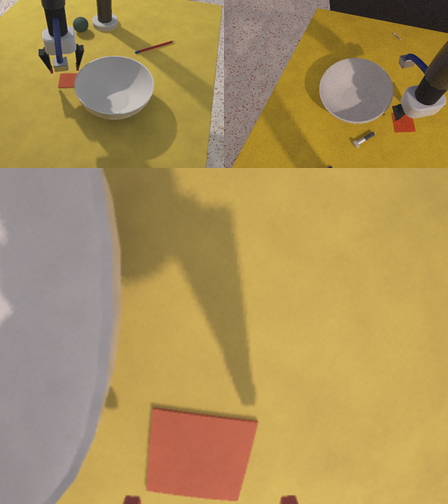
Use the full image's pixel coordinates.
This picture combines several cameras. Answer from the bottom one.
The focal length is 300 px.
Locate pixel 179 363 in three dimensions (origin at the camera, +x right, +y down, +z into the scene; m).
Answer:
(-0.022, 0.013, 0.143)

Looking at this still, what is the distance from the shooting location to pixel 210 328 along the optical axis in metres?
0.141

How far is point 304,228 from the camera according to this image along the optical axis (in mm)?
136

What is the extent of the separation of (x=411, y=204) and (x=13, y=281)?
0.219 metres

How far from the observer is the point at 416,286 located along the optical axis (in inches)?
5.72

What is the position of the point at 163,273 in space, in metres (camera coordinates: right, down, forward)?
(-0.028, -0.029, 0.135)

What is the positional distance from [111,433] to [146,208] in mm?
118

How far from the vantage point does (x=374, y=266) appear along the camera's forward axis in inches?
5.57

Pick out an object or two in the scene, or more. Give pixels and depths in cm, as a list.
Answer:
- tile (198,453): 15.1 cm

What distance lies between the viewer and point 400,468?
16.8 centimetres

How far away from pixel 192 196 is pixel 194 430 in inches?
4.57

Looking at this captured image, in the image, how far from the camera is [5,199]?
114mm

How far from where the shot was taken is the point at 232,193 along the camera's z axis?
13.0cm

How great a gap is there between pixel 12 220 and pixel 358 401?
0.693 feet

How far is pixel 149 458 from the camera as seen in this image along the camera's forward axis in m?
0.149
